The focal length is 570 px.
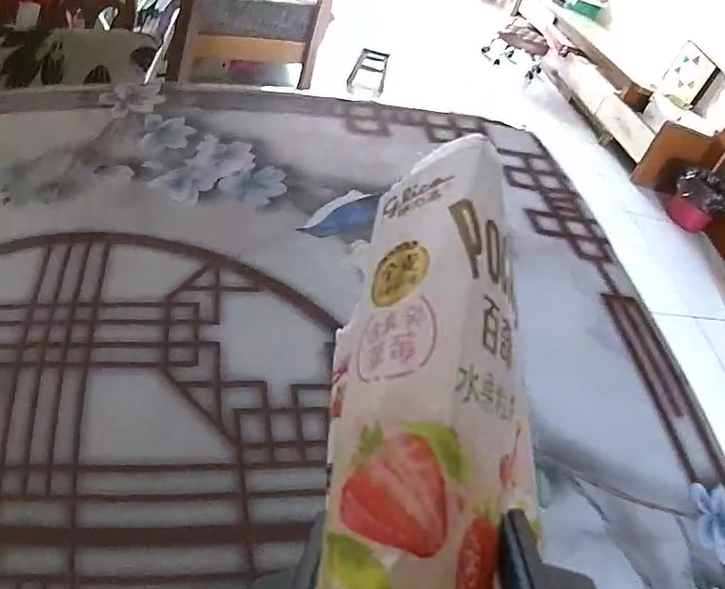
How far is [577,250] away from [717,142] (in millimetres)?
2412

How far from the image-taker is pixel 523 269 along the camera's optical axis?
0.444 meters

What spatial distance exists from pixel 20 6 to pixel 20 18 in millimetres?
23

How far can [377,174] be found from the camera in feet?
1.603

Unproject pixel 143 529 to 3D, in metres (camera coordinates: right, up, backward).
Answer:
(-0.106, -0.106, -0.239)

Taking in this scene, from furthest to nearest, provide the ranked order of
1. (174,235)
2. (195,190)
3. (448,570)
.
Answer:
(195,190)
(174,235)
(448,570)

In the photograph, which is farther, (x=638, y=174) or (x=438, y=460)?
(x=638, y=174)

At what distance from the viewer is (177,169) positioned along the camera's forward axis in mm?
434

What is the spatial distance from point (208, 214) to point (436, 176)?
0.316 m

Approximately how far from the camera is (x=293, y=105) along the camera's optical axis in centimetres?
54.8

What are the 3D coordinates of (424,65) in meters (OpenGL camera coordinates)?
(0.294, 1.202, -2.784)

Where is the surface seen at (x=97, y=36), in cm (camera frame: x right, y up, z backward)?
(-34.7, 34.5, -63.0)

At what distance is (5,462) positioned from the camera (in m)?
0.242

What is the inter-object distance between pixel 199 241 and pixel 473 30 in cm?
364.2

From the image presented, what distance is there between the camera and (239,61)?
79.47 inches

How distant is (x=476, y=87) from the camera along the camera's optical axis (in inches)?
108.26

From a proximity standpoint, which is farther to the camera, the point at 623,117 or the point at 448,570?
the point at 623,117

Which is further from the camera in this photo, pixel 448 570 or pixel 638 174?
pixel 638 174

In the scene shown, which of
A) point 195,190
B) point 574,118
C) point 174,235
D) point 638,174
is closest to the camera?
point 174,235

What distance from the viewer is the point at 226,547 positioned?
24.2cm

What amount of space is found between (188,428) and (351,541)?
0.734 feet

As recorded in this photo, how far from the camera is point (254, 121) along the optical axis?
50.9 centimetres

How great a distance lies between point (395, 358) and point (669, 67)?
3.290 m
